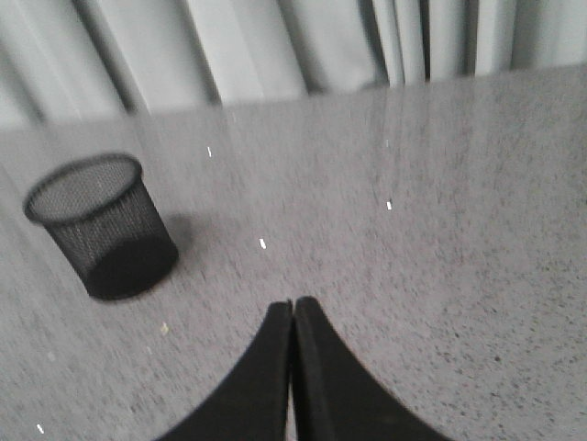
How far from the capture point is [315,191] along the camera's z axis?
1.464ft

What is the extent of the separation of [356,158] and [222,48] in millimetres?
260

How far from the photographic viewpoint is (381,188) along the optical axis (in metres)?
0.431

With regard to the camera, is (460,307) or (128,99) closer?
(460,307)

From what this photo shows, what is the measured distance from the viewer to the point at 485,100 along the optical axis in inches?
20.62

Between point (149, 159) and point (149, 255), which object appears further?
point (149, 159)

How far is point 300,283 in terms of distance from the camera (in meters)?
0.355

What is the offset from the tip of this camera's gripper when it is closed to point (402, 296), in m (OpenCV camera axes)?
(0.076, 0.031, 0.212)

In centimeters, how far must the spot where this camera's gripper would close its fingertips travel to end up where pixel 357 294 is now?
22.7

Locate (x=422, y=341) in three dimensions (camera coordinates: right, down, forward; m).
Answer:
(0.083, 0.086, 0.299)

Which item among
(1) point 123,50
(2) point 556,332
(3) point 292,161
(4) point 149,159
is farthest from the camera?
(1) point 123,50

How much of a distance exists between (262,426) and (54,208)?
363 millimetres

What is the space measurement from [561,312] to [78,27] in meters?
0.651

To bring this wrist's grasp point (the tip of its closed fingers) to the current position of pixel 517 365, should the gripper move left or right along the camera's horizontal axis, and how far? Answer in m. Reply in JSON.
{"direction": "right", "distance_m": 0.133}

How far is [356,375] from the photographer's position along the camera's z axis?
78 millimetres

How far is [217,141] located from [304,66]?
0.567 ft

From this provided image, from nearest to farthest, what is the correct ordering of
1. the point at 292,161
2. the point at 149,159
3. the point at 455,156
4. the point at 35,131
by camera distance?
the point at 455,156
the point at 292,161
the point at 149,159
the point at 35,131

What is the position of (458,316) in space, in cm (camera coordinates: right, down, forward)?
(11.0, 7.2, 30.9)

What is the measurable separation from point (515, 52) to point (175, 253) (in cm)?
49.3

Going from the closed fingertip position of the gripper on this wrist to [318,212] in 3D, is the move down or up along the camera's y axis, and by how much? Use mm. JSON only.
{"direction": "up", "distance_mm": 30}

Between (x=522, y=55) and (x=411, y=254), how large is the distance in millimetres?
380

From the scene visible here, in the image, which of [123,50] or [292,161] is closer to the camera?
[292,161]

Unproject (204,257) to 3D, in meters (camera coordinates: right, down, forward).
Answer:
(-0.082, 0.041, 0.399)

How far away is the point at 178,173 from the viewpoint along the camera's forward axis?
519 mm

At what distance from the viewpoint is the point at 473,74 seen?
0.599m

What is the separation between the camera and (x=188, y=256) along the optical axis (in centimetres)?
40.4

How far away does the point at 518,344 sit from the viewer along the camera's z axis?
0.937 feet
